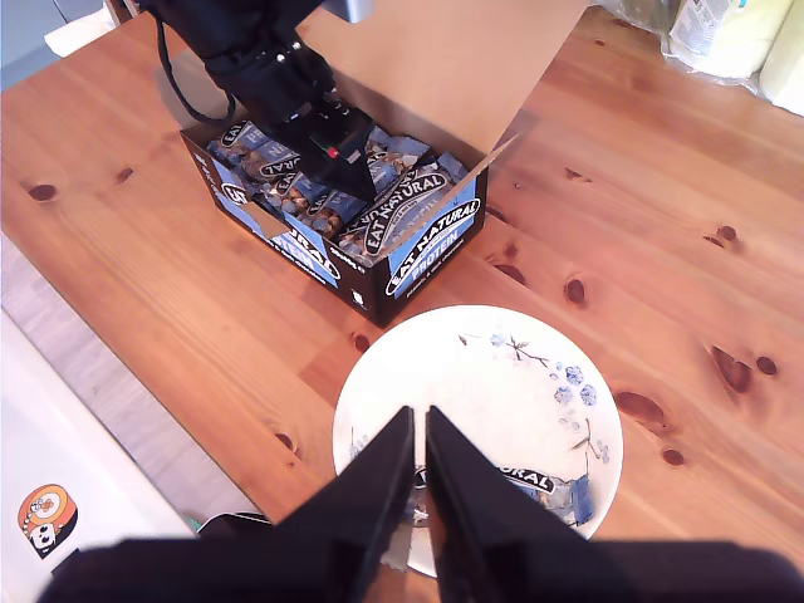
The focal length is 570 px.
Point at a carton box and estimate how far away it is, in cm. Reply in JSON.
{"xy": [442, 69], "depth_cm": 48.1}
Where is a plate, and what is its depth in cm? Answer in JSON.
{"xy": [509, 380], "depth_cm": 43.6}
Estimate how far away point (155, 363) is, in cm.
47.5
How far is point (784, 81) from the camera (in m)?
0.572
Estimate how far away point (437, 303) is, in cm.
48.8
